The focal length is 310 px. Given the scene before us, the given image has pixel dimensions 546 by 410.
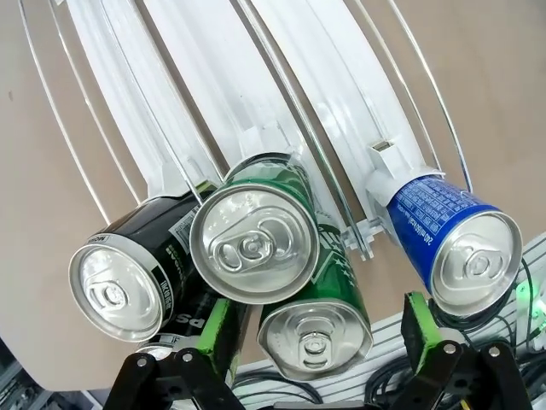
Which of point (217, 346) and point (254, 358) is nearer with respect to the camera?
point (217, 346)

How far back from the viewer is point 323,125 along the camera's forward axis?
22.9cm

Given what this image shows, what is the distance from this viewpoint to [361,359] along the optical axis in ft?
0.423

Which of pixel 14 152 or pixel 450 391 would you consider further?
pixel 14 152

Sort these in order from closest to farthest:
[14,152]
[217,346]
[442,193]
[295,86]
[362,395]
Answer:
[217,346] → [442,193] → [295,86] → [14,152] → [362,395]

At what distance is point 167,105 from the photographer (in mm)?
236

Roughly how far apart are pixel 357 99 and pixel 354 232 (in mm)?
109

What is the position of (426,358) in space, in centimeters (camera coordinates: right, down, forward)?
(5.4, 5.2, 9.0)

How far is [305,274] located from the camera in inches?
4.65

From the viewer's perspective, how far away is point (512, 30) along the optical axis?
0.193 metres

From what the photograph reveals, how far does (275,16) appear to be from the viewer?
209 millimetres

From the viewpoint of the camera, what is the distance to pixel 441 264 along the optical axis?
114 mm

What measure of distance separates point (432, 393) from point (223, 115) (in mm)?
224

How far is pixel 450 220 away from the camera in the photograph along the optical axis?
11.4 cm

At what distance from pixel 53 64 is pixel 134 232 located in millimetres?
252

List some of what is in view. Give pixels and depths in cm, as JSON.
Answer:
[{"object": "rack", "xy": [204, 69], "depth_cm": 22.5}, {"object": "green cans", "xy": [255, 243], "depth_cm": 11.7}]

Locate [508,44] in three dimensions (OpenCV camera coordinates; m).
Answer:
(0.222, -0.154, 0.198)

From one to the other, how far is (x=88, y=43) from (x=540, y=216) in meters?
0.486
